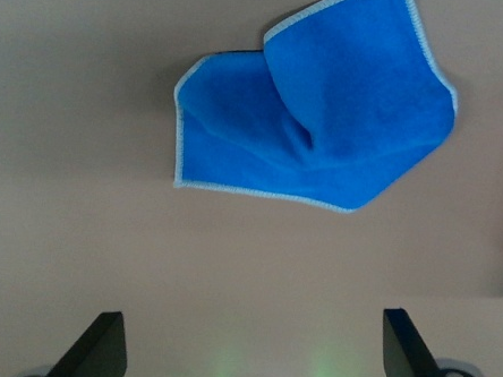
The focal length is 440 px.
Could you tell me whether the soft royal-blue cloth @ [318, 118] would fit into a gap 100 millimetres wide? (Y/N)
N
